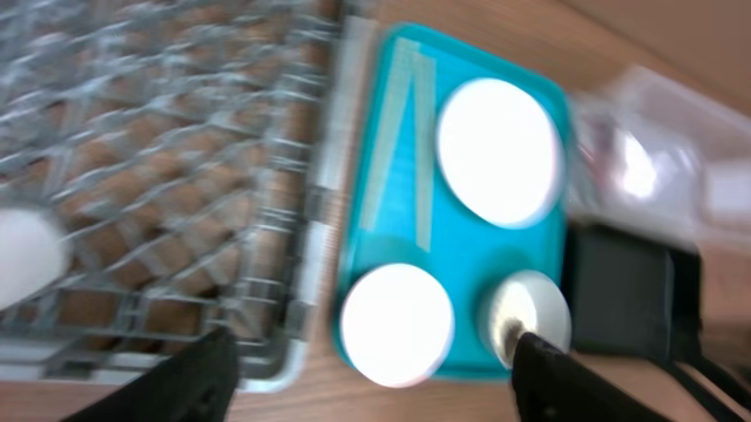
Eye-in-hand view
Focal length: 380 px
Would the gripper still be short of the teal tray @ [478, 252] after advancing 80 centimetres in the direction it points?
no
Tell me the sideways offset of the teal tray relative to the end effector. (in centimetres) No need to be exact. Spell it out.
thirteen centimetres to the right
